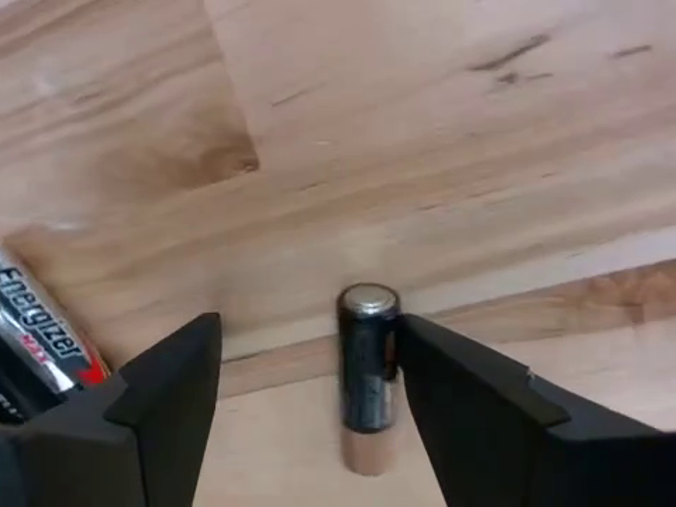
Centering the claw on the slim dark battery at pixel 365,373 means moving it 0.013 m right and 0.011 m down.
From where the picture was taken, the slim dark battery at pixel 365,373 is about 0.114 m away.
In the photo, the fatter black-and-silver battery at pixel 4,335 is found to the left of the gripper.
